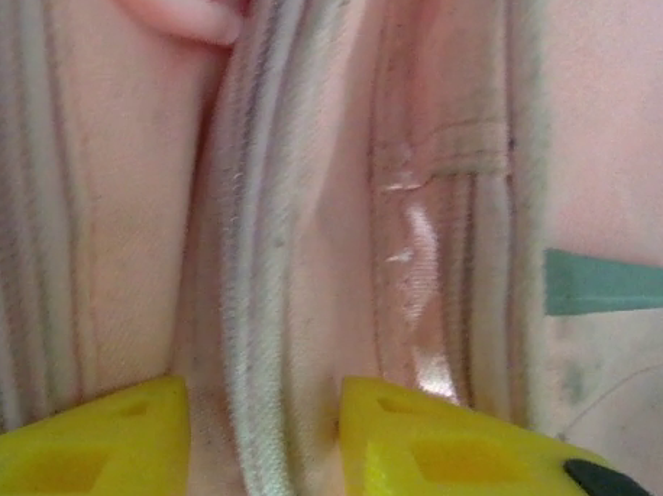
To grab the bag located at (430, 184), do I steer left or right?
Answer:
My answer: right.
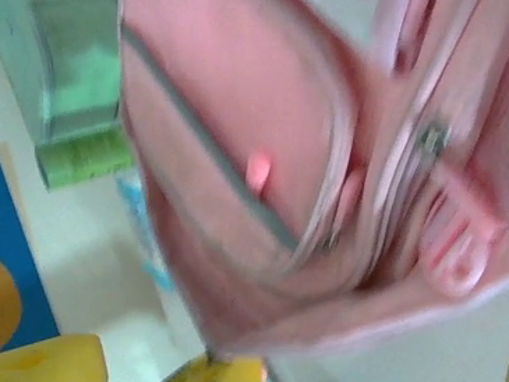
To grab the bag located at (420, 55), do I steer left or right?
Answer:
My answer: right.
